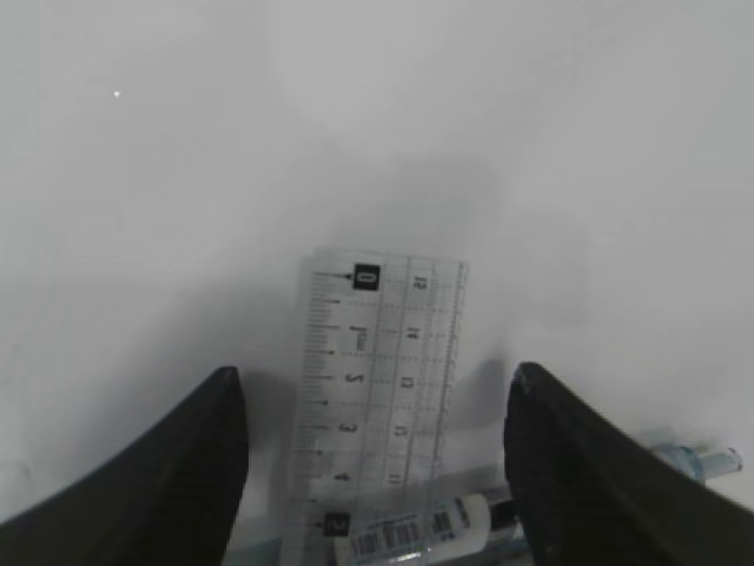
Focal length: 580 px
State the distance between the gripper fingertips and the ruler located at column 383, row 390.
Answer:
Approximately 4 millimeters.
